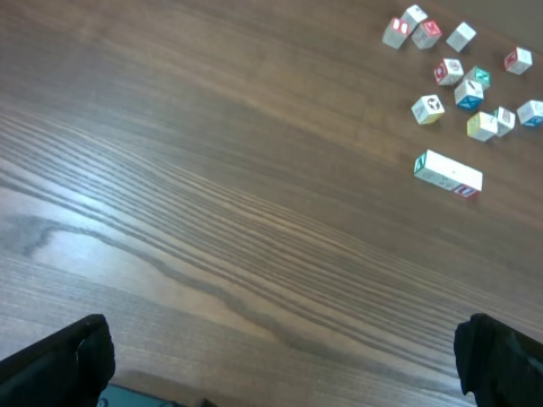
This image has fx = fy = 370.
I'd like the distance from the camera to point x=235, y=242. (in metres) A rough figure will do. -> 0.42
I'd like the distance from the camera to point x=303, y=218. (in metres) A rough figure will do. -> 0.45
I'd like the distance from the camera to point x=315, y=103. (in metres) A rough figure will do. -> 0.52
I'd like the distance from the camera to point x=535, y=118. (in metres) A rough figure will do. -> 0.58
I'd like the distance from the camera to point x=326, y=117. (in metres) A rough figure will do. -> 0.51
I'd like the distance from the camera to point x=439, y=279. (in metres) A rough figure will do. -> 0.46
